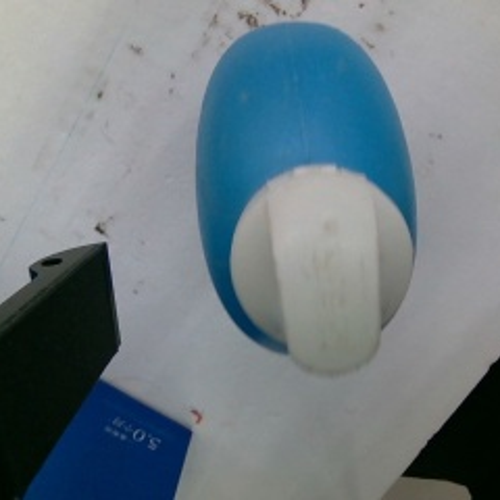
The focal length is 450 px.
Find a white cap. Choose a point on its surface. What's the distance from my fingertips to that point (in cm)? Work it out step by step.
Where the fingertips would meet: pixel (330, 275), depth ≈ 11.2 cm
White cap: pixel (321, 244), depth ≈ 7.1 cm
Forward = object depth − fingertip depth = 7.1 − 11.2 = -4.1 cm
Right of the fingertips ≈ -0.5 cm
Down from the fingertips ≈ -0.7 cm
Total distance = √(forward² + right² + down²) = √((-4.1)² + (-0.5)² + (-0.7)²) = 4.2 cm
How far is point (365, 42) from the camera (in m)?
0.251
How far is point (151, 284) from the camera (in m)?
0.277
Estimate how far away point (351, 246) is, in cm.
7.2
